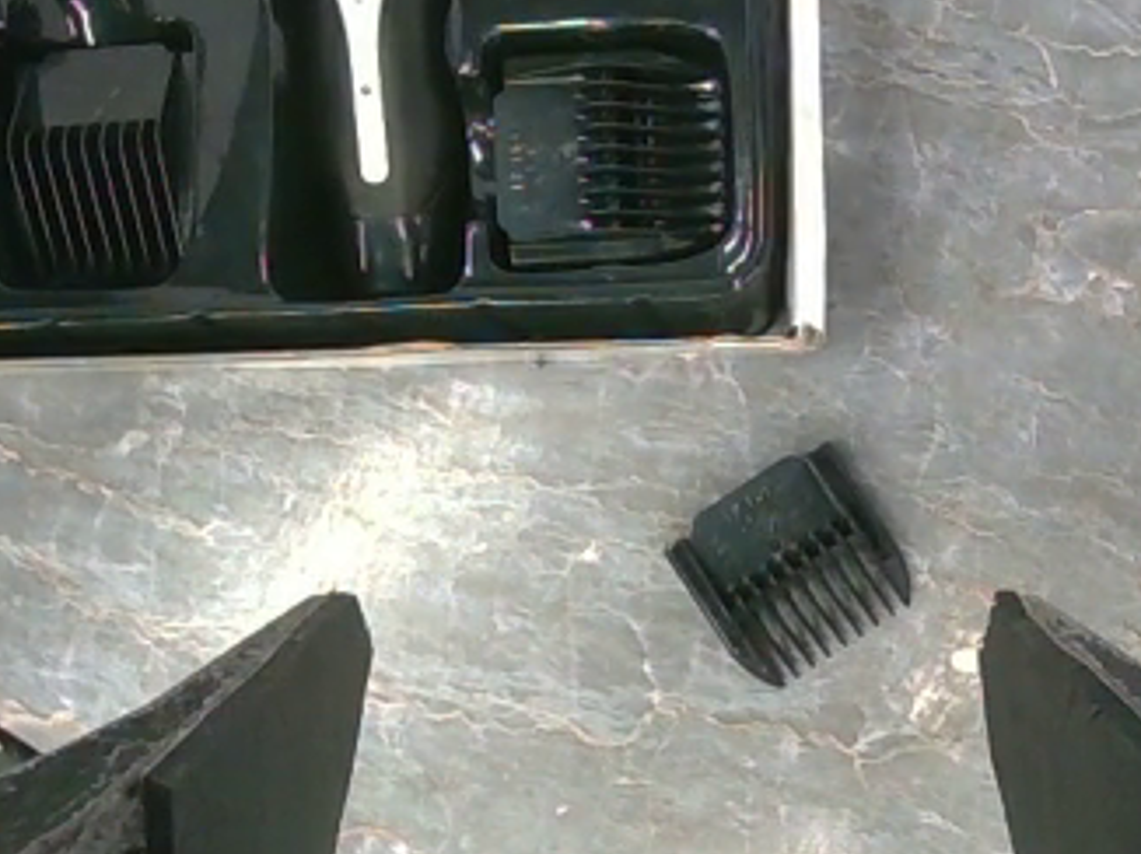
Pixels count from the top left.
Q: Laying a cloth over one half of the frame, left or right, which half leaves the loose black comb guard at [789, 561] uncovered?
A: Left
Q: Suppose a fan blew on the loose black comb guard at [789, 561] from the side that faces away from the centre of the picture. Which way would it get pushed, right or left?
A: Left
